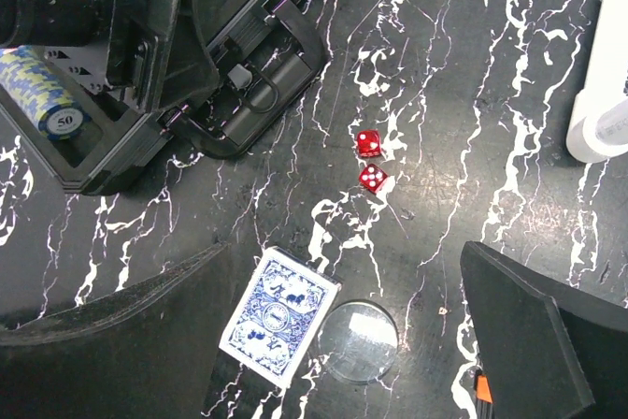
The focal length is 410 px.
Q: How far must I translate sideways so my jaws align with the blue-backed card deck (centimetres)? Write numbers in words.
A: five centimetres left
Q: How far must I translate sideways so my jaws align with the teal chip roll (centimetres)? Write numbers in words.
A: twenty-three centimetres left
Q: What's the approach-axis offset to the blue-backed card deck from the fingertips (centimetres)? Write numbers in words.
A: six centimetres
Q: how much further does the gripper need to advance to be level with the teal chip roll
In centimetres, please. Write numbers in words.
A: eighteen centimetres
